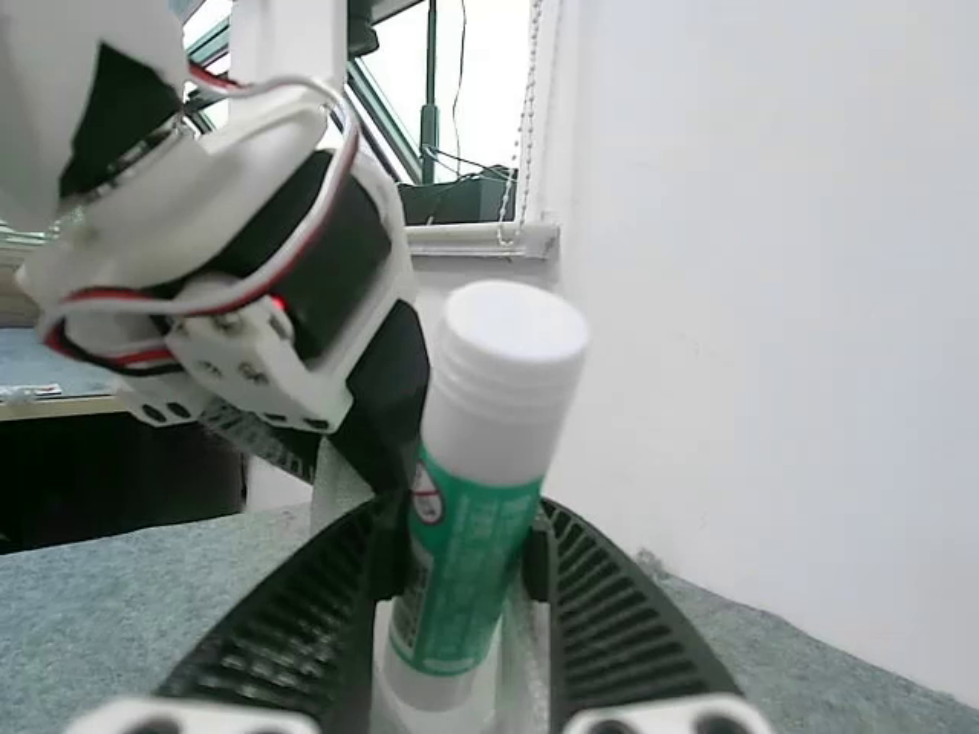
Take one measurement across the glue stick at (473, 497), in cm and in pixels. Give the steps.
Real span ≈ 2.1 cm
Edges: (414, 479), (534, 516)
Apparent span = sqrt((534 - 414)^2 + (516 - 479)^2) = 126 px
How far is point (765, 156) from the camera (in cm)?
47.4
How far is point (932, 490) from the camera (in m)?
0.387
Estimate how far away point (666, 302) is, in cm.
53.1
